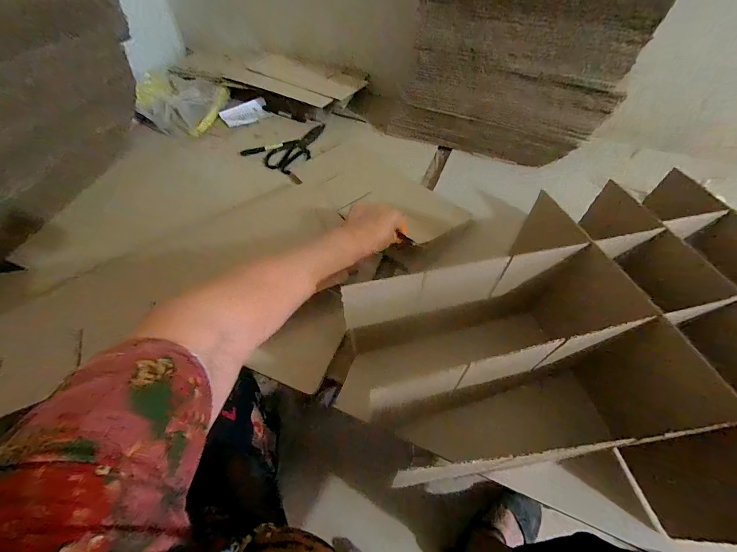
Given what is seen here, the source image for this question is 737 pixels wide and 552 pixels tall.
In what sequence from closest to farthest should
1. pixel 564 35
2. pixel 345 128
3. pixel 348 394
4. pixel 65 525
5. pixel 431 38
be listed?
pixel 65 525
pixel 348 394
pixel 564 35
pixel 431 38
pixel 345 128

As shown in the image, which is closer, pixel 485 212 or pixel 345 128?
pixel 485 212

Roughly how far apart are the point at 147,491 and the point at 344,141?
0.737 meters

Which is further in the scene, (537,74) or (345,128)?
(345,128)

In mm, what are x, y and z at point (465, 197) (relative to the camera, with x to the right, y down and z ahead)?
(201, -163, 654)

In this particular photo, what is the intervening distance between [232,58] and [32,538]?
41.15 inches

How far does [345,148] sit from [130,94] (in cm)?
46.0

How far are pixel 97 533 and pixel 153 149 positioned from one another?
78.3cm

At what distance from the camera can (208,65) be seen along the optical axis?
835 millimetres

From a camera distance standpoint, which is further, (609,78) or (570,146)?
(570,146)

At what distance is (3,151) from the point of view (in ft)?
1.451

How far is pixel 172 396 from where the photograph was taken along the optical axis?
190mm

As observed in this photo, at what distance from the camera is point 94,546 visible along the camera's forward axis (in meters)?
0.133

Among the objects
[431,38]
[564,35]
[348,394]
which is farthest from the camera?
[431,38]

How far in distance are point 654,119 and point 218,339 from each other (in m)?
0.918

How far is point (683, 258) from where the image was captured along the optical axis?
353 mm

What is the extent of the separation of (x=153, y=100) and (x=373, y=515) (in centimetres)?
104.2

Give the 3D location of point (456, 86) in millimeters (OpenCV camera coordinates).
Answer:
(174, -375, 622)

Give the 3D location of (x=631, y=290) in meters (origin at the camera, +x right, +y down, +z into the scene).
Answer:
(0.269, 0.015, 0.322)

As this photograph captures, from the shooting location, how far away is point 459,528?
61.1 cm

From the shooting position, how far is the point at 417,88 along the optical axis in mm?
649

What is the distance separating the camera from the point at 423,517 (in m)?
0.640

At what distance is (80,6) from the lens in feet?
1.651
